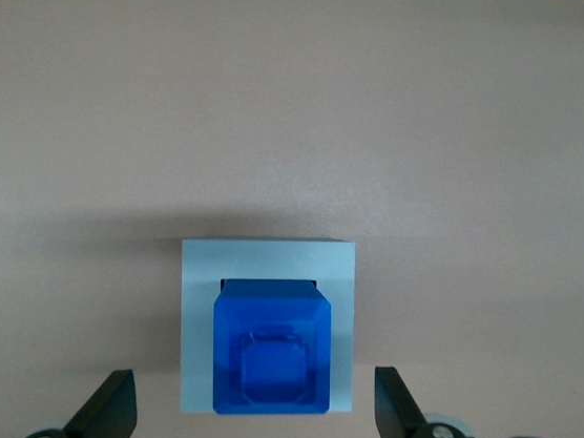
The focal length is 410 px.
Give an estimate of the distance between the surface at (430, 34) and the surface at (285, 150). Round it.

0.14 meters

camera to the surface at (444, 141) distance pls
Round it.

Its depth is about 0.30 meters.

How far from the camera would you say the surface at (430, 34) is? Round it.

0.30 meters from the camera.

At what distance from the camera does the surface at (556, 303) appear? Round it.

0.31 meters.

